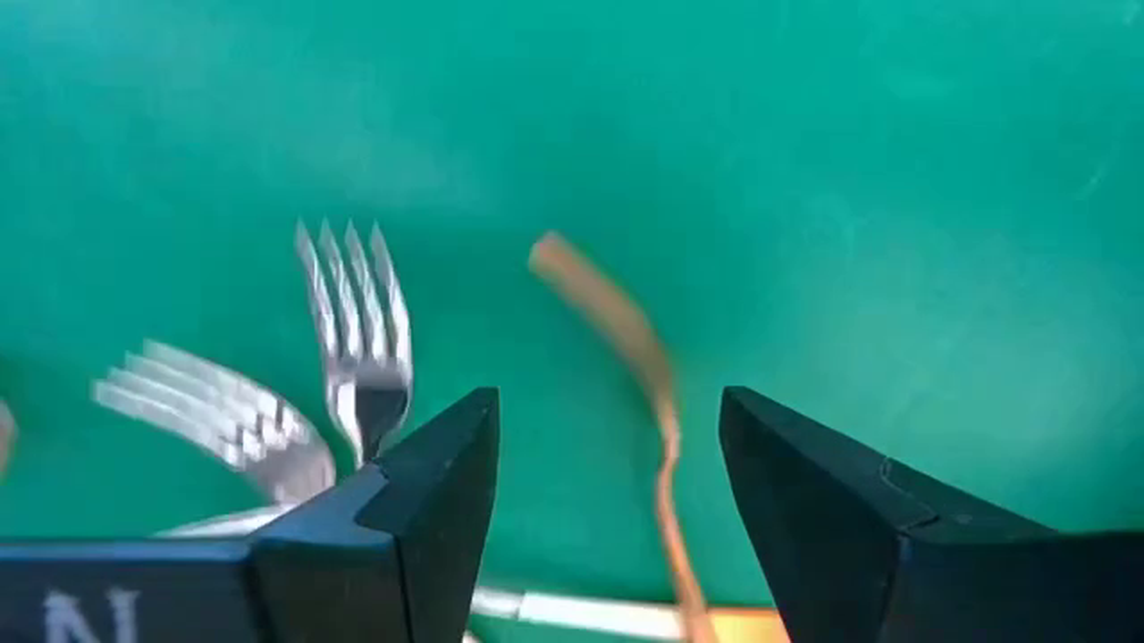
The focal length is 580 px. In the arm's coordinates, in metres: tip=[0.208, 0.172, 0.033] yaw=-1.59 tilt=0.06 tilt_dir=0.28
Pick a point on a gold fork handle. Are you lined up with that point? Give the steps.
Gold fork handle: pixel (615, 340)
Going straight down, the gripper lands at: (614, 356)
Error right in the picture ≈ 0.000 m
Error up in the picture ≈ 0.004 m
Picture right, in the arm's axes = (cos(yaw), sin(yaw)) = (cos(-1.59), sin(-1.59)) = (-0.019, -1.000)
Picture up, in the arm's axes = (-sin(yaw), cos(yaw)) = (1.000, -0.019)
Move = error right · picture right + error up · picture up = 0.000 · (-0.019, -1.000) + 0.004 · (1.000, -0.019) = (0.004, 0.000) m
New position = tip + move = (0.208, 0.172) + (0.004, 0.000) = (0.212, 0.172) m
Length of the move = √(0.004² + 0.000²) = 0.004 m
Lined up (within 0.02 m)? 0.004 < 0.02, so yes
